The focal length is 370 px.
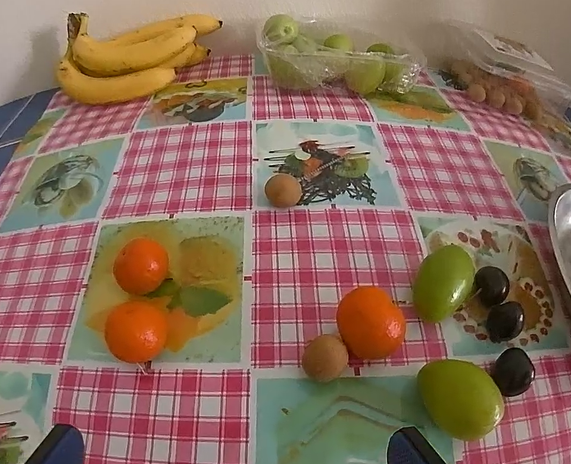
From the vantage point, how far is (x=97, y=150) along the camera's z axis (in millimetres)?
334

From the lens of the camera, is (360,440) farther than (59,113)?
No

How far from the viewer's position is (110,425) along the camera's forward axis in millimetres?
166

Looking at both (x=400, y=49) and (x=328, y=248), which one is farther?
(x=400, y=49)

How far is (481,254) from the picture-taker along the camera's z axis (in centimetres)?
25.6

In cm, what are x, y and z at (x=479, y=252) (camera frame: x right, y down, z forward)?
(15.0, 0.8, 25.7)

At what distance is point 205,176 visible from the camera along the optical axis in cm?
30.1

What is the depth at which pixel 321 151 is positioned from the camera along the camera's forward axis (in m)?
0.326

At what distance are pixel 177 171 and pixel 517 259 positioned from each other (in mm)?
292

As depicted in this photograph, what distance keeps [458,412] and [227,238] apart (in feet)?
0.607

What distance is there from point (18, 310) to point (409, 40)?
57.5cm

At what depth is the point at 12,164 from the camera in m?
0.340

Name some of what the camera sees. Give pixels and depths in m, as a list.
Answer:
- small brown fruit (325,357): 0.177 m

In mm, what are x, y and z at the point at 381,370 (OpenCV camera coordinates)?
(57, 76, 195)

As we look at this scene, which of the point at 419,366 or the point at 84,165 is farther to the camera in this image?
the point at 84,165

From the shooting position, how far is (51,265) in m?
0.242

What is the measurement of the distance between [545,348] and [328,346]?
0.555 feet

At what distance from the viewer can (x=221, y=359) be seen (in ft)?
0.645
